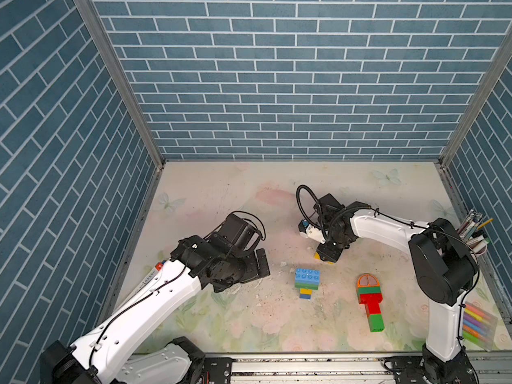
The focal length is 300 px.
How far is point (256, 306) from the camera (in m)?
0.866
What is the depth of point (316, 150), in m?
1.230
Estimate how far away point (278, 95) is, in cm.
104.1
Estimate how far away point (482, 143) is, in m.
1.042
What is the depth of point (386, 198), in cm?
112.4
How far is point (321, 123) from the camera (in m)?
1.133
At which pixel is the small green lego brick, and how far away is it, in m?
(376, 321), 0.821 m
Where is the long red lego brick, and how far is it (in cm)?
(365, 298), 86.0 cm
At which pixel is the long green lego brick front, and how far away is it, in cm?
(361, 291), 89.4 cm
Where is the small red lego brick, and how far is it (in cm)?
(374, 306), 84.5 cm
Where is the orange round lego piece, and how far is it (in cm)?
(365, 280), 88.6 cm
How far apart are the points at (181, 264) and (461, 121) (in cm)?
109.5
